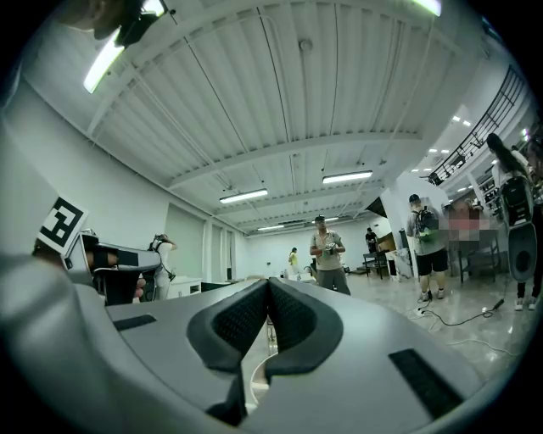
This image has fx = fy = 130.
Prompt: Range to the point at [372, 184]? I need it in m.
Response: ~3.176 m.

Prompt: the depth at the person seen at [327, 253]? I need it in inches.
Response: ~73.2 in.

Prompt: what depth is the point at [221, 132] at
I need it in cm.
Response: ~163.3 cm.

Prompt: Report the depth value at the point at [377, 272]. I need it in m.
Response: ~3.479 m.

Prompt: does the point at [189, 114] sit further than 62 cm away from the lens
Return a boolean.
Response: True

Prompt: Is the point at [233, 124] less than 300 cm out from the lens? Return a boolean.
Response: True

